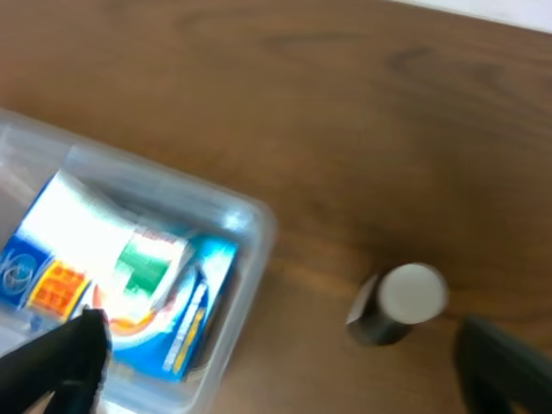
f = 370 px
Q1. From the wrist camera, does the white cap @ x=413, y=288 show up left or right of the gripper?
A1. Going by the photo, right.

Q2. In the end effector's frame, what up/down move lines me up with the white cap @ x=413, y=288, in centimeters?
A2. It's 5.0 cm down.

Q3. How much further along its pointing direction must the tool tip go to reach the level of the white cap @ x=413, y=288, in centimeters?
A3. Approx. 8.8 cm.

